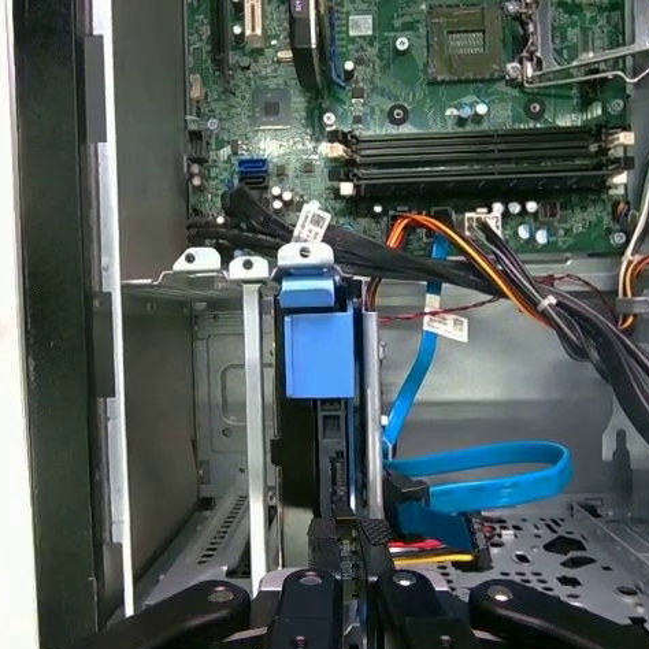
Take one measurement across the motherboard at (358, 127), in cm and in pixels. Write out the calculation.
Actual size ≈ 23.9 cm
Opposite edges: (188, 127), (626, 127)
Apparent size = 626 − 188 = 438 px
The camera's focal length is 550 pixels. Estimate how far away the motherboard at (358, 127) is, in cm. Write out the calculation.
Depth = focal length × actual size ÷ apparent size = 550 × 23.9 ÷ 438 = 30.0 cm
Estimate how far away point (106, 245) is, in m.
0.163
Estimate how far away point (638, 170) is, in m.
0.303
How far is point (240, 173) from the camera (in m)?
0.305
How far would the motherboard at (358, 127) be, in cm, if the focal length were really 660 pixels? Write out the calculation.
Depth = focal length × actual size ÷ apparent size = 660 × 23.9 ÷ 438 = 36.0 cm
